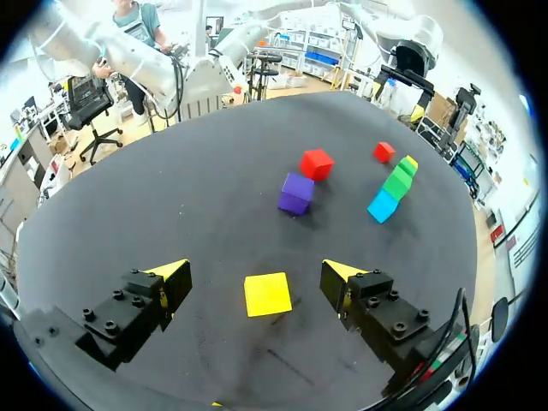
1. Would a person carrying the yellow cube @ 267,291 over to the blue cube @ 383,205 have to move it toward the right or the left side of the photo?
right
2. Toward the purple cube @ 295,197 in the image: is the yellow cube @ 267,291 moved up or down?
up
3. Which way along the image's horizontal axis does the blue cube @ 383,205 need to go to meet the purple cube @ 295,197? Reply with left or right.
left
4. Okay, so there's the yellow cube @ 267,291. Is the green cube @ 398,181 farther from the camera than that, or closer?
farther
